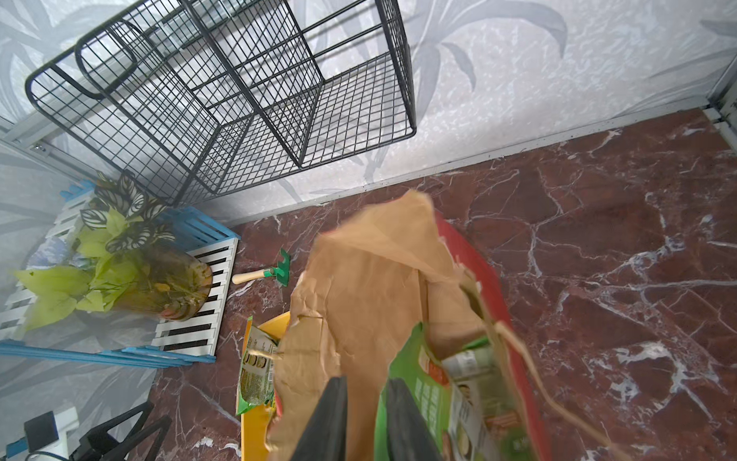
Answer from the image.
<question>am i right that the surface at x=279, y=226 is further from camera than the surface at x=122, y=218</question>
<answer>yes</answer>
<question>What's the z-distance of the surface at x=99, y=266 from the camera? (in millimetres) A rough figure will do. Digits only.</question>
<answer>448</answer>
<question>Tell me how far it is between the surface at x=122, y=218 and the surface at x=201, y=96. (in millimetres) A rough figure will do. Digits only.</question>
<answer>247</answer>
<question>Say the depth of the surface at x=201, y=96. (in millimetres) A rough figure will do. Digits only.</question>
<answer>421</answer>
